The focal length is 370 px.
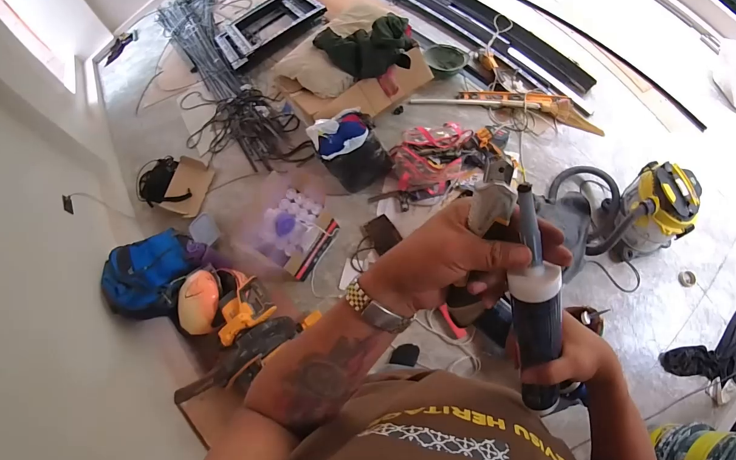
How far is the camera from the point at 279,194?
4.788ft

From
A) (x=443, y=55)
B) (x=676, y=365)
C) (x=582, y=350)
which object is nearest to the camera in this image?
(x=582, y=350)

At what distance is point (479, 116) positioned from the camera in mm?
1720

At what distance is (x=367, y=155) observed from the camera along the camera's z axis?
1.626 meters

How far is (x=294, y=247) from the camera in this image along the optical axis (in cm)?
139.2

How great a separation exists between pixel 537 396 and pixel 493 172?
0.846 feet

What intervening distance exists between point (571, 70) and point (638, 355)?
157.2cm

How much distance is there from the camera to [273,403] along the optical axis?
0.337m

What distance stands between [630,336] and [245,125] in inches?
86.02

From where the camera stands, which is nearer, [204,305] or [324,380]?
[324,380]

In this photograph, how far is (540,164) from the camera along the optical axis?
1613 mm

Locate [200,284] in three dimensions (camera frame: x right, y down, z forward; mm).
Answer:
(-693, 207, 1417)

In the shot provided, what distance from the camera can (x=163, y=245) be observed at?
1.627m

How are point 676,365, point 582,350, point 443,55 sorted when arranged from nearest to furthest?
point 582,350
point 676,365
point 443,55

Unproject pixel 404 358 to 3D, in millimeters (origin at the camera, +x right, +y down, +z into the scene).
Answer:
(139, 502, 1395)

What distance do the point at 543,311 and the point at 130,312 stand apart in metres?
1.535

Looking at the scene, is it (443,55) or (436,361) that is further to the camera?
(443,55)

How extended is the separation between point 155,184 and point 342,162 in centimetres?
113.6

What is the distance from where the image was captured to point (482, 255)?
0.276m

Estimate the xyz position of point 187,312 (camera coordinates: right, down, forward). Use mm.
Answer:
(-768, 323, 1408)

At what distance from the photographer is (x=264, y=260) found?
5.083 ft

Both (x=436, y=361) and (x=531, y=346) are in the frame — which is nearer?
(x=531, y=346)

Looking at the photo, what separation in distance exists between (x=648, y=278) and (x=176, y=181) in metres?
2.455
